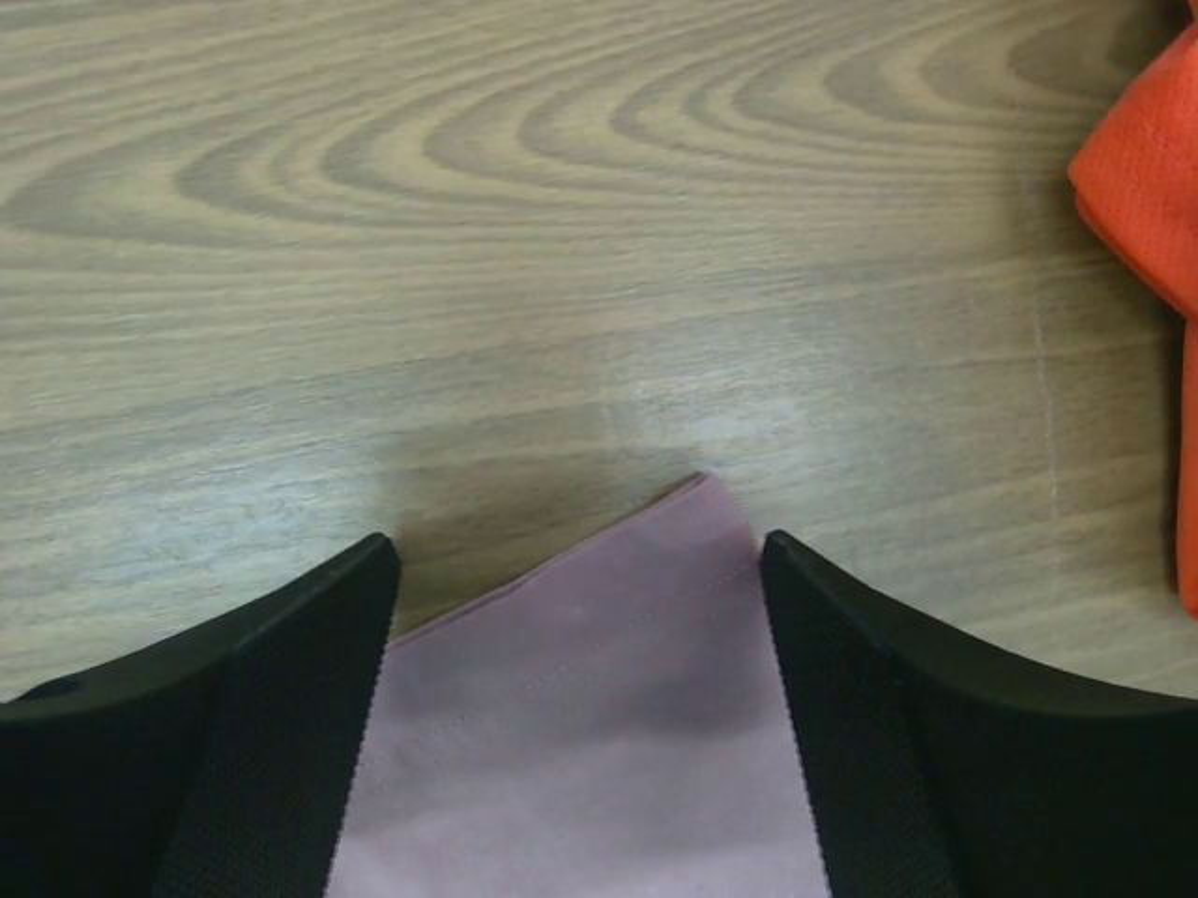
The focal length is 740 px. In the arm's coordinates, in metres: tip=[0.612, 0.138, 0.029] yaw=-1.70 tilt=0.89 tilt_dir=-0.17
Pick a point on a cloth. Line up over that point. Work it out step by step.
Cloth: pixel (581, 738)
Spot straight below the gripper: (573, 546)
Gap right in the image: about 0.000 m
Gap up in the image: about -0.041 m
Image right, in the arm's axes = (cos(yaw), sin(yaw)) = (cos(-1.70), sin(-1.70)) = (-0.129, -0.992)
Image up, in the arm's axes = (-sin(yaw), cos(yaw)) = (0.992, -0.129)
Move = gap right * image right + gap up * image up = 0.000 * (-0.129, -0.992) + (-0.041) * (0.992, -0.129) = (-0.041, 0.005) m
Goal = tip + move = (0.612, 0.138) + (-0.041, 0.005) = (0.571, 0.143) m
Length of the move = sqrt((-0.041)^2 + 0.005^2) = 0.041 m
Lined up before the move (within 0.02 m)? 0.041 >= 0.02, so no
